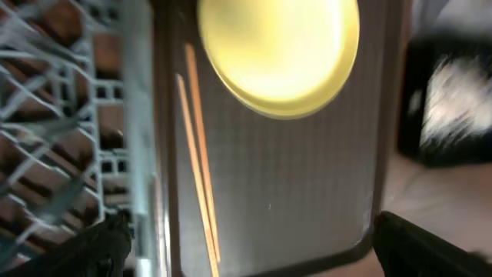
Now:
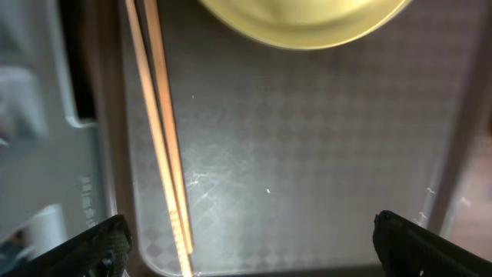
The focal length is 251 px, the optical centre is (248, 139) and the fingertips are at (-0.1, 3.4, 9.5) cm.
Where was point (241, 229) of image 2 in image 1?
[251, 239]
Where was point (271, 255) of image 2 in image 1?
[273, 257]
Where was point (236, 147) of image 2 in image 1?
[247, 178]
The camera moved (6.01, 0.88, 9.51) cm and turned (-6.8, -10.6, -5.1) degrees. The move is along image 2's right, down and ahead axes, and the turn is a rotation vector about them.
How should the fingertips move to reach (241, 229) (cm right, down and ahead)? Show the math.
Same point in image 1: (251, 239)
Lens distortion: small
Without the rotation = (251, 239) rotated by (6.8, 10.6, 5.1) degrees = (290, 209)
Parallax in x = 290 - 241 = 49 px
Pixels from centre = 290 - 248 = 42 px
Depth = (focal length * move right - pixels from centre * move ahead) / parallax = (251 * 6.01 - 42 * 9.51) / 49 = (1508.51 - 399.42) / 49 = 1109.09 / 49 = 22.6 cm
Right of the camera = (x - centre x) * depth / focal length = (241 - 248) * 22.6 / 251 = -0.6 cm
Down from the camera = (y - centre y) * depth / focal length = (229 - 139) * 22.6 / 251 = 8.1 cm
Offset = (right, down, depth) - fingertips = (-0.6, 8.1, 22.6) - (-0.1, 3.4, 9.5) = (-0.5, 4.7, 13.1) cm
If I closed now, would that point be between the fingertips? no
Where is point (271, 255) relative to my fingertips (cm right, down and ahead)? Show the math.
Same point in image 1: (273, 257)
Lens distortion: small
Without the rotation = (273, 257) rotated by (6.8, 10.6, 5.1) degrees = (310, 229)
Parallax in x = 310 - 271 = 39 px
Pixels from centre = 310 - 248 = 62 px
Depth = (focal length * move right - pixels from centre * move ahead) / parallax = (251 * 6.01 - 62 * 9.51) / 39 = (1508.51 - 589.62) / 39 = 918.89 / 39 = 23.6 cm
Right of the camera: about 2.2 cm
Down from the camera: about 11.1 cm
Offset = (right, down, depth) - fingertips = (2.2, 11.1, 23.6) - (-0.1, 3.4, 9.5) = (2.3, 7.7, 14.1) cm
If I closed now, would that point be between the fingertips? no
